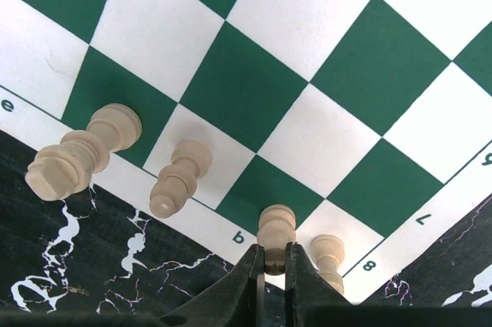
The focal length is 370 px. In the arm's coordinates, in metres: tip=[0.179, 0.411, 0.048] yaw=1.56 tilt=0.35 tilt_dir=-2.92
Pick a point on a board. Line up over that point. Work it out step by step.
Board: at (370, 107)
Going straight down, the gripper lands at: (279, 226)
Offset right in the image ≈ 0.035 m
Offset up in the image ≈ 0.052 m
Image right, in the arm's axes = (cos(yaw), sin(yaw)) = (cos(1.56), sin(1.56)) = (0.011, 1.000)
Image up, in the arm's axes = (-sin(yaw), cos(yaw)) = (-1.000, 0.011)
Move = offset right × image right + offset up × image up = 0.035 × (0.011, 1.000) + 0.052 × (-1.000, 0.011) = (-0.052, 0.036) m
Goal = tip + move = (0.179, 0.411) + (-0.052, 0.036) = (0.127, 0.447) m
Distance to move = √((-0.052)² + 0.036²) = 0.063 m
Lined up to begin with (within 0.02 m)? 0.063 ≥ 0.02, so no
